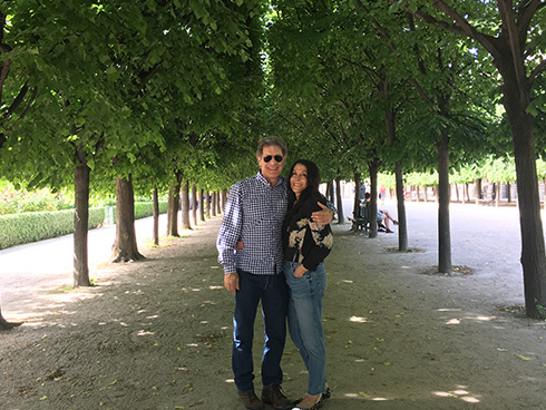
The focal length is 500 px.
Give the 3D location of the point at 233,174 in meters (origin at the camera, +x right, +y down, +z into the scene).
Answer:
(-2.44, -1.88, 30.62)

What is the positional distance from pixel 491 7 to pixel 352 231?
1490cm

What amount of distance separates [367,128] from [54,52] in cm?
1112

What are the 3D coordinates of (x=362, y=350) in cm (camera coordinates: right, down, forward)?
(100, 162, 563)

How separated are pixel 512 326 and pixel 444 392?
8.98 ft

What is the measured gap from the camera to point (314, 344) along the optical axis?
153 inches

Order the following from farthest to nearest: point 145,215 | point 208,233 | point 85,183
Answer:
point 145,215 → point 208,233 → point 85,183

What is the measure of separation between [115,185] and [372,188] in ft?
29.8

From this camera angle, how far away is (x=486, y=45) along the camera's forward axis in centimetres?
711

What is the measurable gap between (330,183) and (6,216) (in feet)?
56.5

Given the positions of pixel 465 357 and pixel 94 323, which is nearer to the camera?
pixel 465 357

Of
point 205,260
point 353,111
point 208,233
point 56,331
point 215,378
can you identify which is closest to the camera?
point 215,378

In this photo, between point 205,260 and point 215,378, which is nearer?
point 215,378

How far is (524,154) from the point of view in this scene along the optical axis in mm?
7161

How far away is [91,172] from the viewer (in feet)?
39.8

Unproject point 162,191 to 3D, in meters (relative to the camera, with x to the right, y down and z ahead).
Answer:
(-4.27, -0.54, 19.06)

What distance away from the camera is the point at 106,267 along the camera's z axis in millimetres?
13567

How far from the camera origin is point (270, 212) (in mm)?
3919

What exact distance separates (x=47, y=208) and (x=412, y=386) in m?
25.4

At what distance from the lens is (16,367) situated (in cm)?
537

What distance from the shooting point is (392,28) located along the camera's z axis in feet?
31.0

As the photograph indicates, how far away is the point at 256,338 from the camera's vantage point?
617 centimetres
